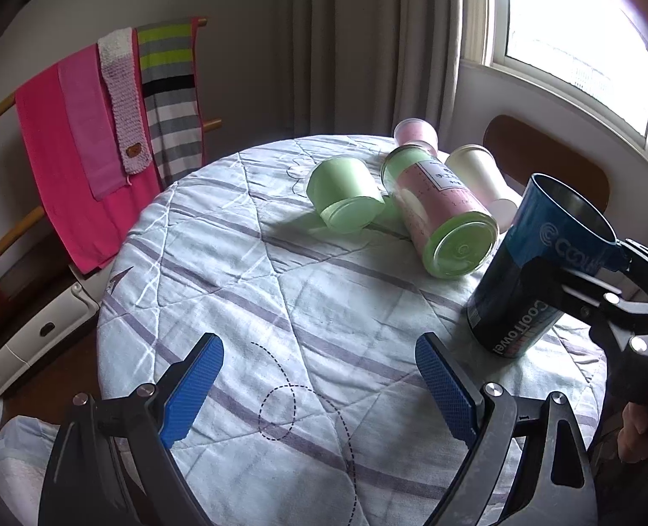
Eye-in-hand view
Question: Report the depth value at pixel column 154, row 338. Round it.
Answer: 0.15 m

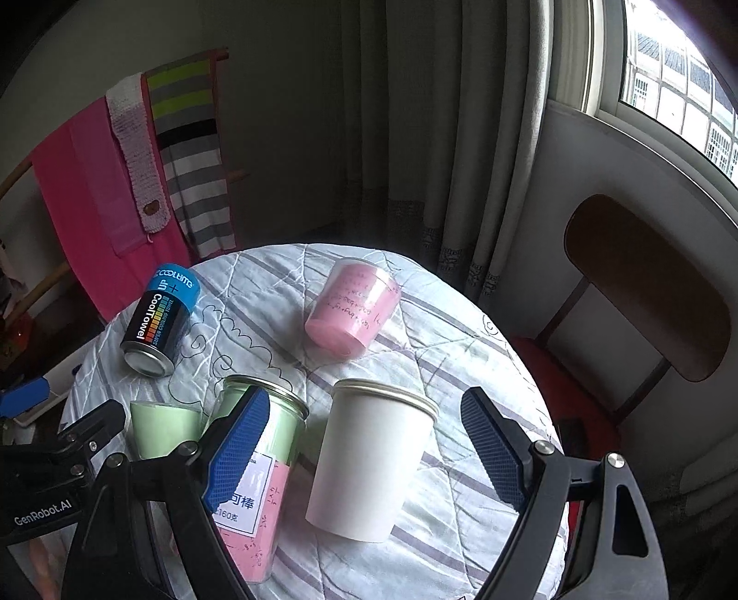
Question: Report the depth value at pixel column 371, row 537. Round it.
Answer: 0.12 m

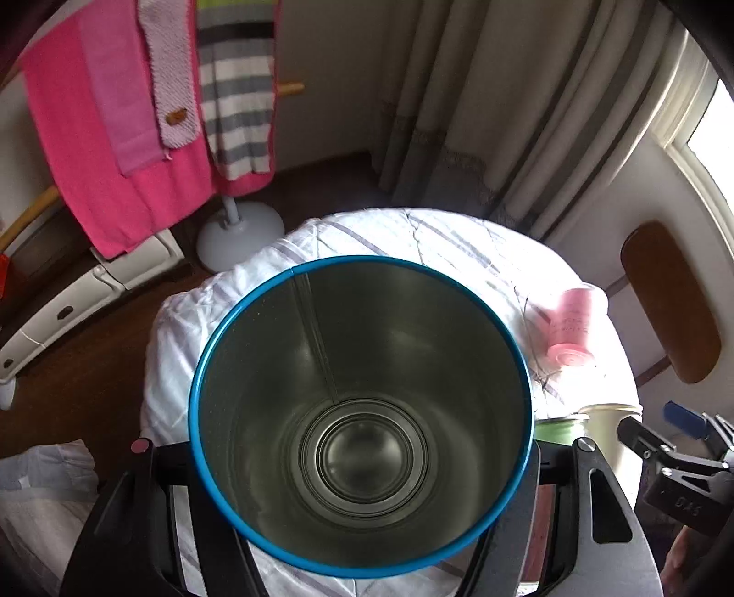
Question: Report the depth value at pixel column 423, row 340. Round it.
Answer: 0.10 m

